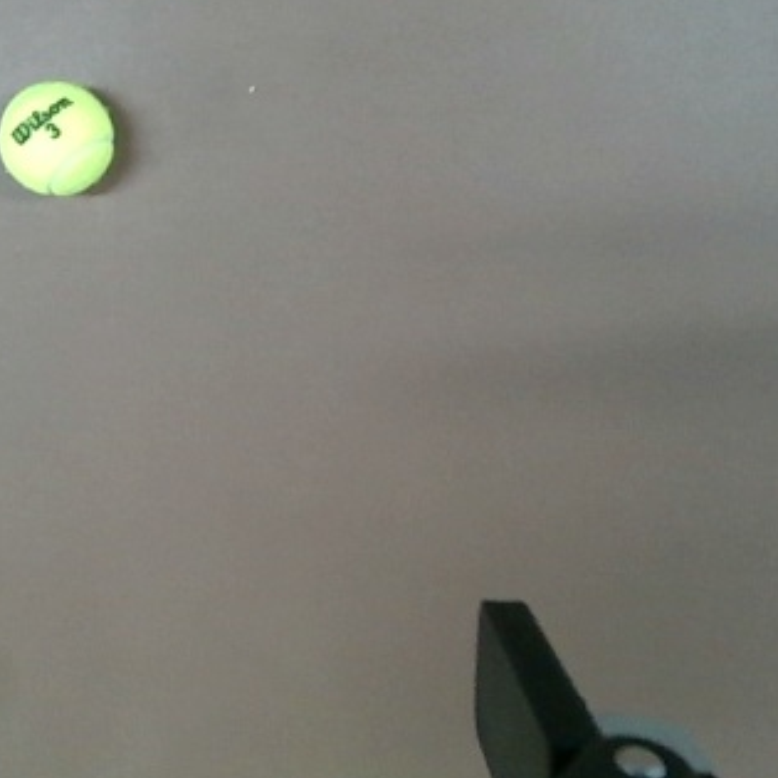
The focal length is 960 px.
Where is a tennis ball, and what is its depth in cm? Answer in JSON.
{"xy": [55, 134], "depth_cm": 55.8}
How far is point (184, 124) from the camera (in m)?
0.613
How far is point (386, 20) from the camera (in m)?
0.600
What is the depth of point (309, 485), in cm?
64.8
